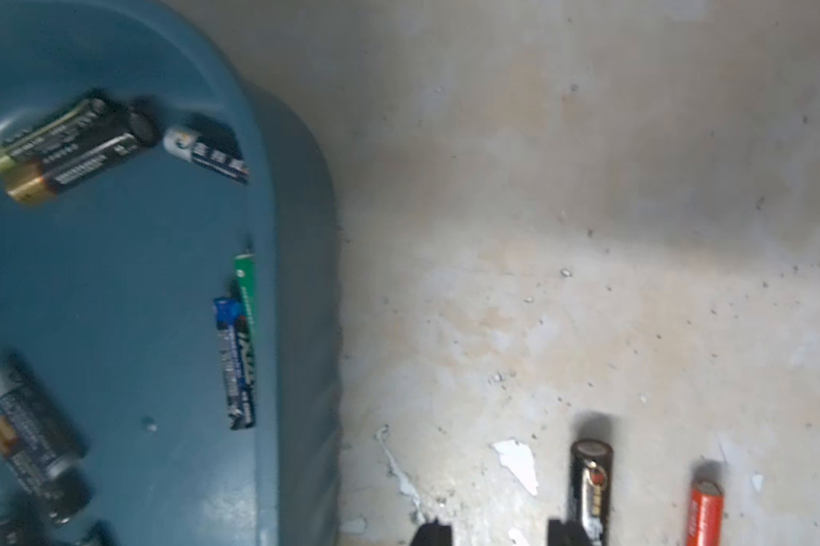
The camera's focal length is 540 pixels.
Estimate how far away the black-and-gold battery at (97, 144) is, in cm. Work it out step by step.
True size ≈ 5.3 cm
Endpoints: (6, 192), (150, 118)
Size in pixels = √((150 - 6)² + (192 - 118)²) = 162 px
Distance = focal length × true size / size in pixels = 540 × 5.3 / 162 = 17.7 cm
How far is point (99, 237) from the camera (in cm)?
18.7
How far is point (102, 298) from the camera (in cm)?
18.9
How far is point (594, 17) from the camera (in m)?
0.17
